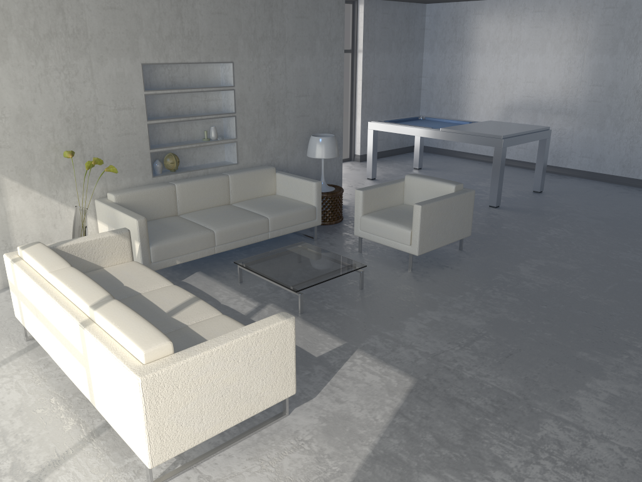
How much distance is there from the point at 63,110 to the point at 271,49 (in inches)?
84.1

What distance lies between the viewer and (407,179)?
531cm

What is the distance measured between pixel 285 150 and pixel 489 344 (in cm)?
328

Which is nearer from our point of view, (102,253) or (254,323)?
(254,323)

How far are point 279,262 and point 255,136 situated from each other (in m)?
1.80

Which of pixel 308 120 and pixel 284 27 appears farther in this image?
pixel 308 120

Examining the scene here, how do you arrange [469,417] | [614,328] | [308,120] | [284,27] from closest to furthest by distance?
[469,417]
[614,328]
[284,27]
[308,120]

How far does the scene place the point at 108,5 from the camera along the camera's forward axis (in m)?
4.42

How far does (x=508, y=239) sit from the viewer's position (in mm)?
5553

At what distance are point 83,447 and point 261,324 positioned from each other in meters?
1.05

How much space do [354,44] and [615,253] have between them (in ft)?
17.3

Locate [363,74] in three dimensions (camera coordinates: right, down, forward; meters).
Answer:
(0.68, -2.63, 8.83)

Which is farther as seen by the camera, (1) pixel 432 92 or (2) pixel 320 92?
(1) pixel 432 92

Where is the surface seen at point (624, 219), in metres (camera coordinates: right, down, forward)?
(3.39, -0.24, 6.21)

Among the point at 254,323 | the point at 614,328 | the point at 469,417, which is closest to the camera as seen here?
the point at 254,323

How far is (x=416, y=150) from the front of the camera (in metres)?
8.63

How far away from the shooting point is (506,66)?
8638 mm

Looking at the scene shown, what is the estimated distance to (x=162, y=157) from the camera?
5.29 metres

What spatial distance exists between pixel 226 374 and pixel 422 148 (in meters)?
6.79

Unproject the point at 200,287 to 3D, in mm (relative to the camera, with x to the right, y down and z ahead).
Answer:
(-955, 371, 4422)

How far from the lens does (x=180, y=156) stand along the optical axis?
213 inches

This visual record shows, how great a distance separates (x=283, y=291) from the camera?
4.36 m

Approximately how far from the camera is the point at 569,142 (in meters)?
8.18
